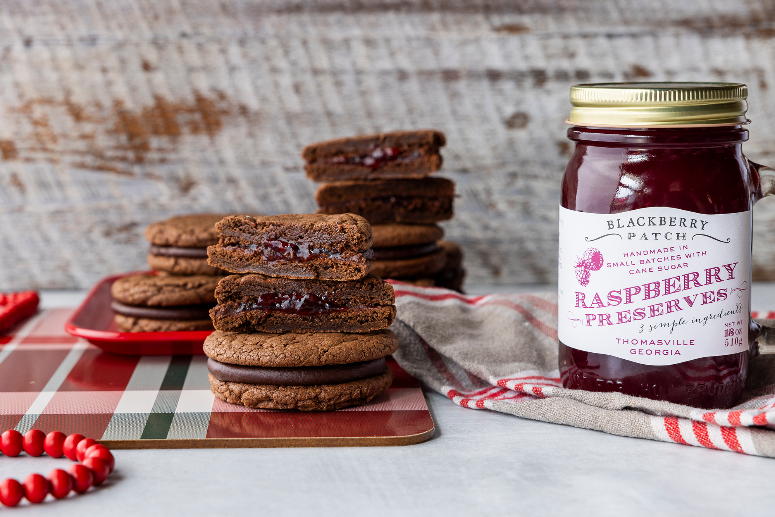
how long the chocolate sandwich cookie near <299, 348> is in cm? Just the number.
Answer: 8
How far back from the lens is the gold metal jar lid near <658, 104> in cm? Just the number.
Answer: 43
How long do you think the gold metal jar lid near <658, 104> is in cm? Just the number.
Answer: 7
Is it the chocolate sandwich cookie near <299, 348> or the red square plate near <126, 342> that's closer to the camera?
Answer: chocolate sandwich cookie
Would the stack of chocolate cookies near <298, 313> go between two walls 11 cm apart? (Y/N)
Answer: Y
